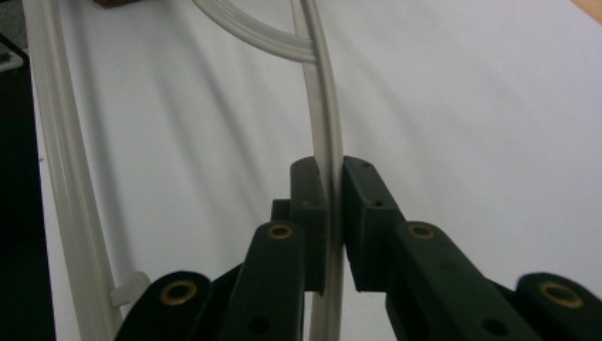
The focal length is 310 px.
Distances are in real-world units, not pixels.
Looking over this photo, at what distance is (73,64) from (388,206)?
0.968 feet

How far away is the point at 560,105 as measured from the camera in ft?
0.833

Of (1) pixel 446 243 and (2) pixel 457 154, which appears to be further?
(2) pixel 457 154

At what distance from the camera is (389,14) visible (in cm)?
29.3

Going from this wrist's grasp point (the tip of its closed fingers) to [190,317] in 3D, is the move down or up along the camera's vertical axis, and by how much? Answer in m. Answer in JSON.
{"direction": "down", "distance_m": 0.018}

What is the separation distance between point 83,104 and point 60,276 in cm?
13.0

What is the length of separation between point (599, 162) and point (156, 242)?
12.76 inches

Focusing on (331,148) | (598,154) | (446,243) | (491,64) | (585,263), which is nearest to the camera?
(446,243)

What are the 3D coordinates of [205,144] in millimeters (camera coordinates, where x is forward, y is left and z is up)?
(229, 71, 19)

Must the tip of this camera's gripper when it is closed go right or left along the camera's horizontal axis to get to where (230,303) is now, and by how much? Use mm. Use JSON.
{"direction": "left", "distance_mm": 20}

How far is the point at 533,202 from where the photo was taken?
0.217 meters

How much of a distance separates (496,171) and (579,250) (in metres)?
0.071

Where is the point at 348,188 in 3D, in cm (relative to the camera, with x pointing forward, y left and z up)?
(8.9, -1.4, -0.5)

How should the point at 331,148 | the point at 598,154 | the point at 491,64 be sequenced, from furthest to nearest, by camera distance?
1. the point at 491,64
2. the point at 598,154
3. the point at 331,148

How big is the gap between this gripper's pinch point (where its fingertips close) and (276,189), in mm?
106

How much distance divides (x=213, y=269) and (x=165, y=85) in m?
0.153

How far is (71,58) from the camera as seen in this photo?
0.259 metres

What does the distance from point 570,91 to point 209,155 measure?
303mm

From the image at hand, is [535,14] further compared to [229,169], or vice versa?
[535,14]

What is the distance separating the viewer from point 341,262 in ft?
0.295

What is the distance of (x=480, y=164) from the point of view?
0.228 m

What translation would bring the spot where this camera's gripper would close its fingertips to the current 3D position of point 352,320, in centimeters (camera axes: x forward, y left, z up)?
(6.9, -2.2, -8.2)

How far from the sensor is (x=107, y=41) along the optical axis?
268 mm

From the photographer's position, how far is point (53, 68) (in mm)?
94

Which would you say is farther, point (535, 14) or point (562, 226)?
point (535, 14)

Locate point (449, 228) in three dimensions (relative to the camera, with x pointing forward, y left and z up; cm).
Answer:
(20.7, -10.0, -3.9)

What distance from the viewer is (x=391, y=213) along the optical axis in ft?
0.246
